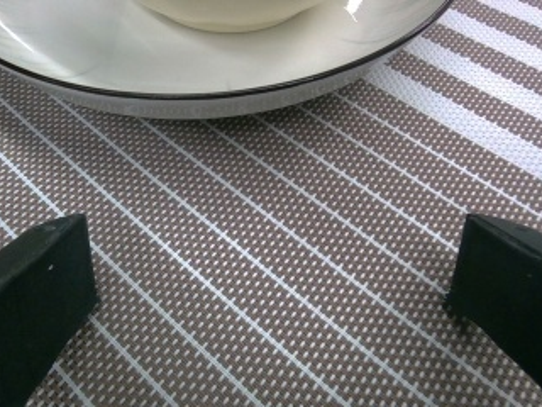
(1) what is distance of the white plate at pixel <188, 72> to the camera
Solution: 11.7 centimetres
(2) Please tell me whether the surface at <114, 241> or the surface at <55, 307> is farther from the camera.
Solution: the surface at <114, 241>
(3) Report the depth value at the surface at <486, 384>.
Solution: 9.0 centimetres
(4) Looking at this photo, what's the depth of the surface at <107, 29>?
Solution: 12.5 centimetres
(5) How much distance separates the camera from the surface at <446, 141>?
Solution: 12.2 centimetres
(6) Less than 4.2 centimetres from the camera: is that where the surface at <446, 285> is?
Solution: no
